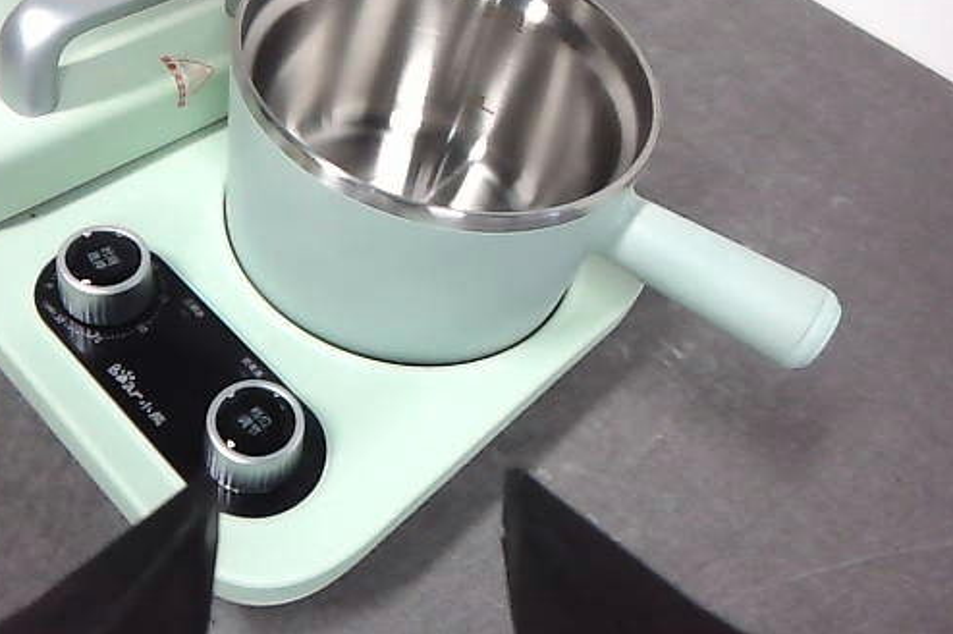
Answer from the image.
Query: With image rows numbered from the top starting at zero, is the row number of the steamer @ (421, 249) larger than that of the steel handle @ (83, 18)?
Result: yes
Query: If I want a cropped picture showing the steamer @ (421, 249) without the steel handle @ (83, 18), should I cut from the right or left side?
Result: left
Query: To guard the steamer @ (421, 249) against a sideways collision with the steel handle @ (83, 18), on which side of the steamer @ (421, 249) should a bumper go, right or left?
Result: left
